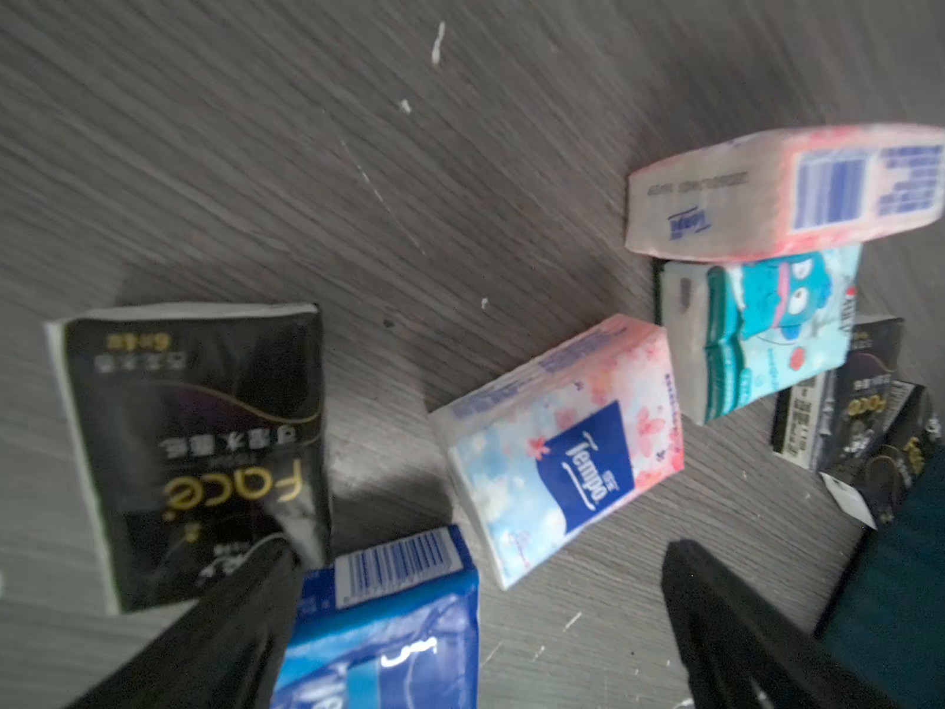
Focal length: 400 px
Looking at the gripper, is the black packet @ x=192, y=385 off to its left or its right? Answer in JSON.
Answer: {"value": "left"}
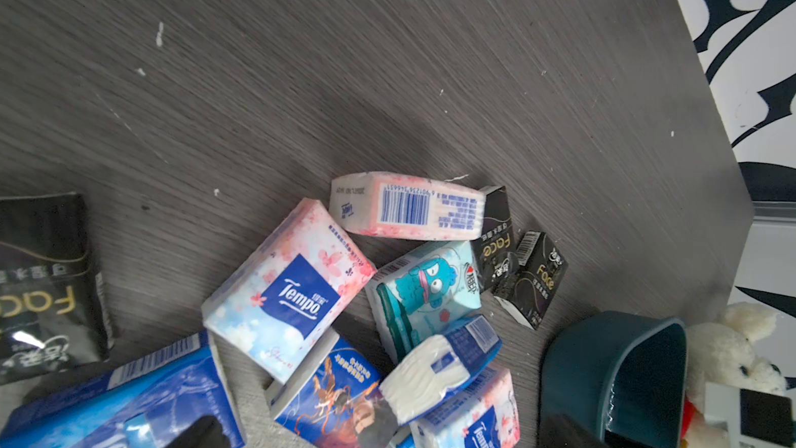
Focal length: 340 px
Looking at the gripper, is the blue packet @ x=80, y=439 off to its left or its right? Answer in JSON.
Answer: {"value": "left"}
